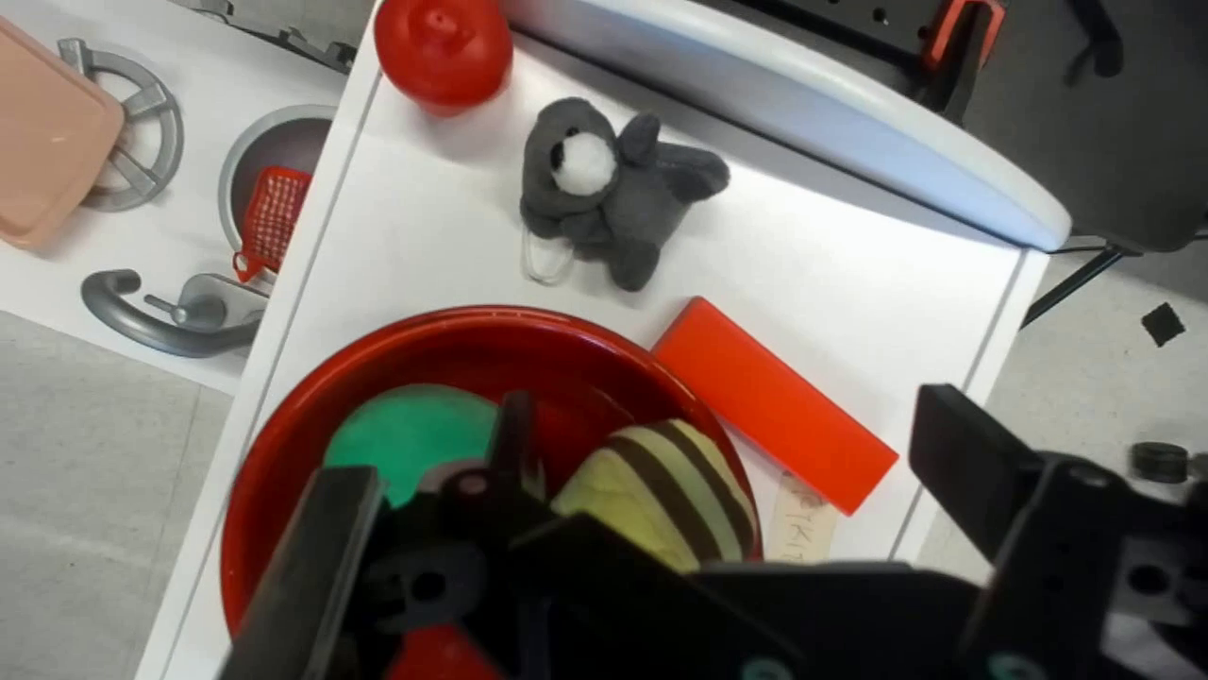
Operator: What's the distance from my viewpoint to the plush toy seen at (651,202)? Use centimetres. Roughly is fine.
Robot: 22 centimetres
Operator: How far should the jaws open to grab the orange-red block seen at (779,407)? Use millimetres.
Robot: 29 millimetres
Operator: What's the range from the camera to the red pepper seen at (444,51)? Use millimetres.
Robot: 196 millimetres
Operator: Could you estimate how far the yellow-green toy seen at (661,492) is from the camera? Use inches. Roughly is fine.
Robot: 7 inches
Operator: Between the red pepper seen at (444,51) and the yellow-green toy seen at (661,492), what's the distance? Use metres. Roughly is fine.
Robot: 0.14 metres
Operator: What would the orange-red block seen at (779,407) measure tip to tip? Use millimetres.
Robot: 94 millimetres
